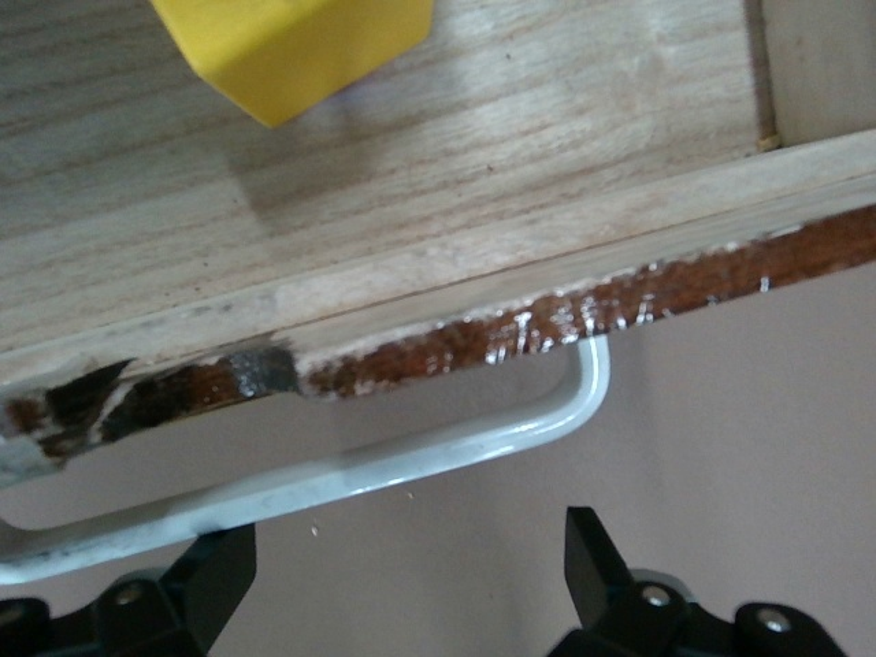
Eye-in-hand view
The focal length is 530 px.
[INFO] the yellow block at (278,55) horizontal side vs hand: Left
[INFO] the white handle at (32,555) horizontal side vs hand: Left
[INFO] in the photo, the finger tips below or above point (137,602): Above
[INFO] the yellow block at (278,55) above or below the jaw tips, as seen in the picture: Above
